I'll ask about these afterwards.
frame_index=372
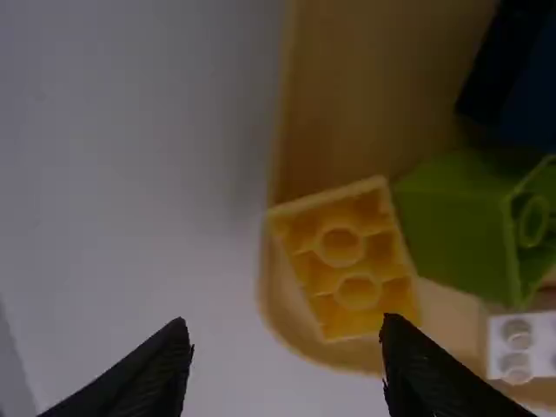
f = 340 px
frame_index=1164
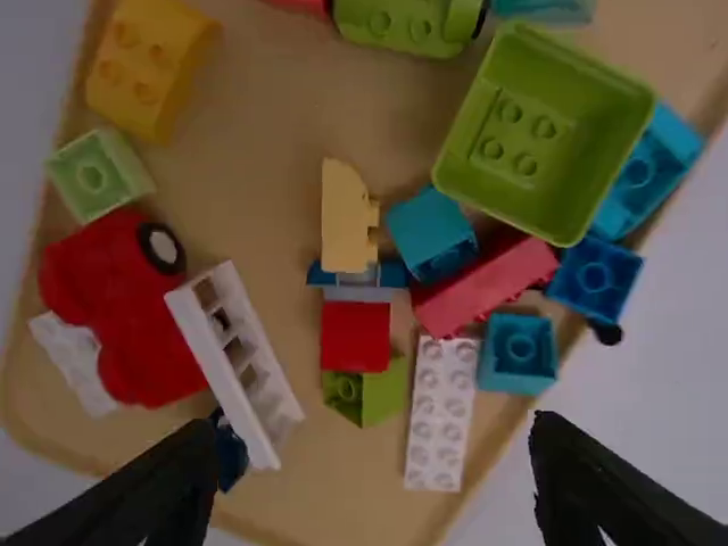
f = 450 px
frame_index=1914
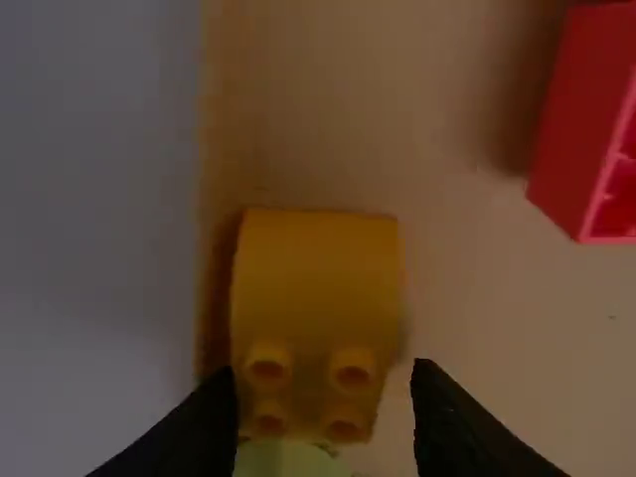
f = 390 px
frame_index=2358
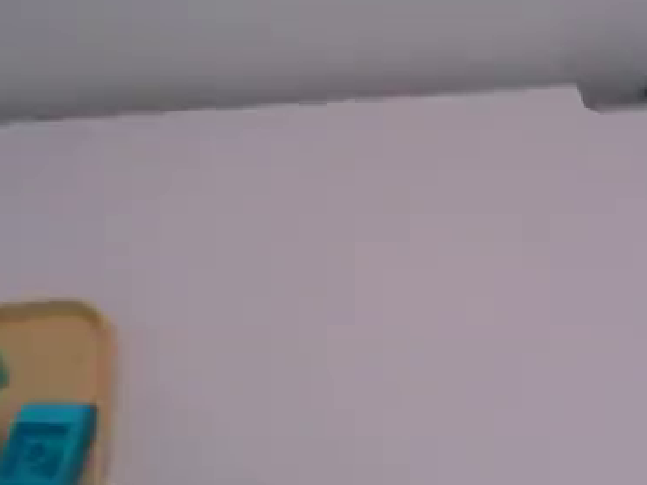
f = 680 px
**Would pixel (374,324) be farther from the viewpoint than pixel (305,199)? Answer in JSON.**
{"result": false}

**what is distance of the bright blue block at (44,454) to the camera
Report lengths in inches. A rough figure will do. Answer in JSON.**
{"result_in": 13}

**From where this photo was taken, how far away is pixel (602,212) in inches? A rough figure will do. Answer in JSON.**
{"result_in": 17}

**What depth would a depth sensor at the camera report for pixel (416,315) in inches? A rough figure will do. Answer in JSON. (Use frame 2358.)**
{"result_in": 16}

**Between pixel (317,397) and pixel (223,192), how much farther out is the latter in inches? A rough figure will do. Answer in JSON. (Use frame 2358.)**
{"result_in": 4}

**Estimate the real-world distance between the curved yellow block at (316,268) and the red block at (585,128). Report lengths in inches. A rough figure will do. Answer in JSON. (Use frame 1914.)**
{"result_in": 2}

